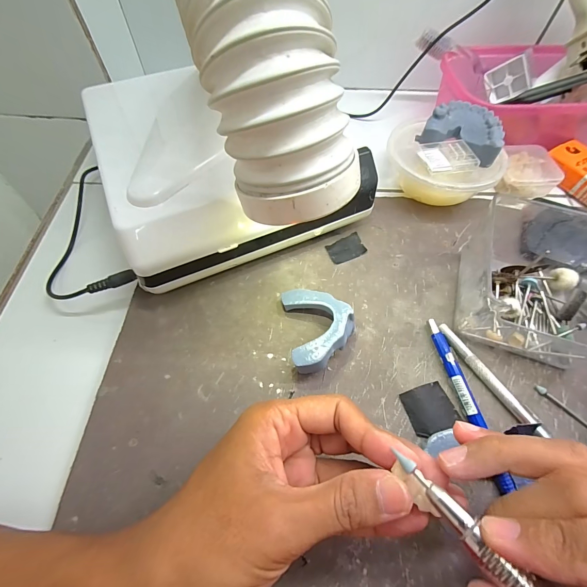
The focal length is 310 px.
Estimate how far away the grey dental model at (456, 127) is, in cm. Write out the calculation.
Opposite edges: (429, 117), (504, 145)
Real size ≈ 7.1 cm
Size in pixels = √((504 - 429)² + (145 - 117)²) = 80 px
Depth = focal length · real size / size in pixels = 310 · 7.1 / 80 = 27.5 cm
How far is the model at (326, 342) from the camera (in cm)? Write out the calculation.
Opposite edges: (309, 289), (309, 374)
Real size ≈ 6.1 cm
Size in pixels = 374 - 289 = 85 px
Depth = focal length · real size / size in pixels = 310 · 6.1 / 85 = 22.2 cm
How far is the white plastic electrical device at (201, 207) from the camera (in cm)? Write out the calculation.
Opposite edges: (116, 237), (370, 151)
Real size ≈ 23.2 cm
Size in pixels = √((370 - 116)² + (237 - 151)²) = 268 px
Depth = focal length · real size / size in pixels = 310 · 23.2 / 268 = 26.8 cm
